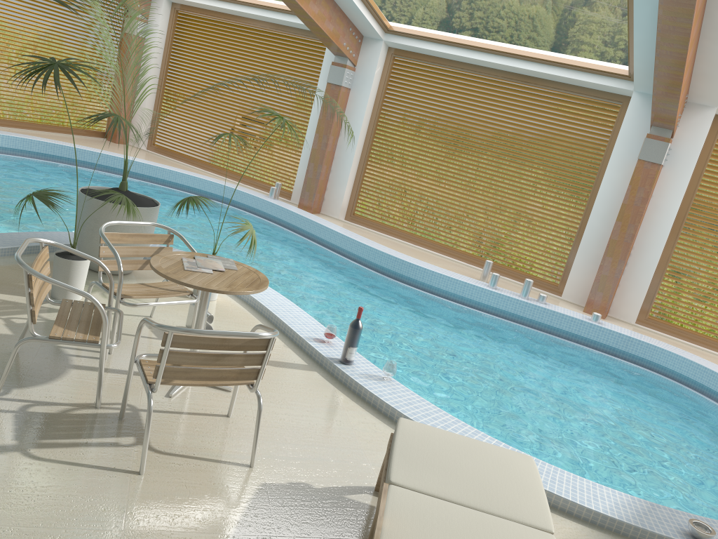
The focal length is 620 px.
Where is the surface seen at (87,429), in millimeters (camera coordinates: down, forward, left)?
(797, 3092, 1351)

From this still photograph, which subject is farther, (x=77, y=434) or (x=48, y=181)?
(x=48, y=181)

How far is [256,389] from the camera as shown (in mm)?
3139

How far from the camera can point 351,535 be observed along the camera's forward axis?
112 inches

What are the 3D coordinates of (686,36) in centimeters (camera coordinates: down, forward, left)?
(-216, 576, -303)

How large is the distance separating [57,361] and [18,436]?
81cm

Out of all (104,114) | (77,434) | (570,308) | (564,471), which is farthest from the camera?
(570,308)

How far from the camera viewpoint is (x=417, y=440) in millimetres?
2928

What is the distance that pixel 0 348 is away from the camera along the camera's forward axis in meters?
3.64

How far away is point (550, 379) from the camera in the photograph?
6421 mm

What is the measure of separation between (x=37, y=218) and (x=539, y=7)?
1418 cm

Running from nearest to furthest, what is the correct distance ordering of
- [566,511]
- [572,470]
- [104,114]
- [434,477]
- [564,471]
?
[434,477] < [566,511] < [564,471] < [104,114] < [572,470]

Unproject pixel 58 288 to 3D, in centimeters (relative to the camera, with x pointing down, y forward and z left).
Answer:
(14, 449, 217)

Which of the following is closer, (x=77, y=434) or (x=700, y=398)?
(x=77, y=434)

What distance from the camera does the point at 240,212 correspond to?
420 inches

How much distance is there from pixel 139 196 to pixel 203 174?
263 inches

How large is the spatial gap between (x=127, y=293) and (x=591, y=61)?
24.1ft

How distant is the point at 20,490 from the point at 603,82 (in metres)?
8.49

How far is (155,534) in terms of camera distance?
99.5 inches

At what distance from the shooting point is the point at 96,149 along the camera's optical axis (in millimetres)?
11032

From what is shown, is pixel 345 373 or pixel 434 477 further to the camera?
pixel 345 373

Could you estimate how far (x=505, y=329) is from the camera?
781 cm

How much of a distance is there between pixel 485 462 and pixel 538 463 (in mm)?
1097
